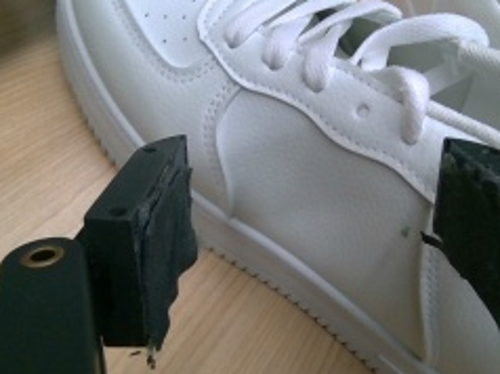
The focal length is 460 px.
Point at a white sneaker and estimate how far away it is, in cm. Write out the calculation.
Pixel: (211, 55)
Endpoints: (274, 284), (407, 19)
Apparent size = √((407 − 274)² + (284 − 19)²) = 297 px
Real size ≈ 10.6 cm
Depth = focal length × real size ÷ apparent size = 460 × 10.6 ÷ 297 = 16.4 cm
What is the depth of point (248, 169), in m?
0.15
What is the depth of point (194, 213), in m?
0.17
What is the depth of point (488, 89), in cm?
14.6
